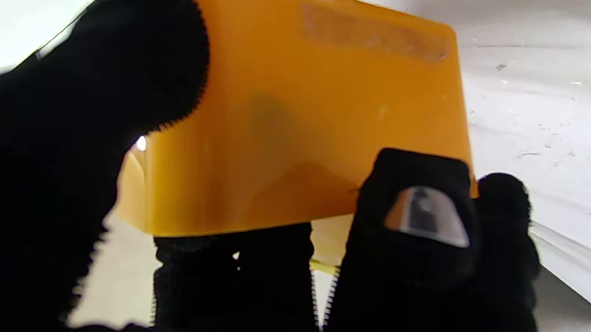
1. how about the box at (308, 114), is it farther than 21 cm from the camera
no
2. Any idea how far the box at (308, 114) is from the surface at (344, 48), in centimeters?
approx. 3 cm
3. depth from camera for the surface at (329, 60)
Report lengths in centimeters.
approx. 11 cm
